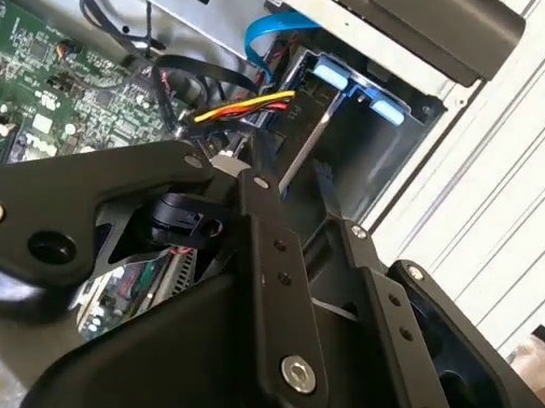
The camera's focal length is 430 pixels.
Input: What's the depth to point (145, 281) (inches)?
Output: 13.6 in
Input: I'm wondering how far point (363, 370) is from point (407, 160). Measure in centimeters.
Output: 13.9 cm
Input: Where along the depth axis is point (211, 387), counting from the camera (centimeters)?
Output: 6.7 cm
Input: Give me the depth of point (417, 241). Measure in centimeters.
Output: 40.4 cm
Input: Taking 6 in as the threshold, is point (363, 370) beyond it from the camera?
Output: nope
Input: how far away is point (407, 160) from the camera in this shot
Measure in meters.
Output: 0.202 m
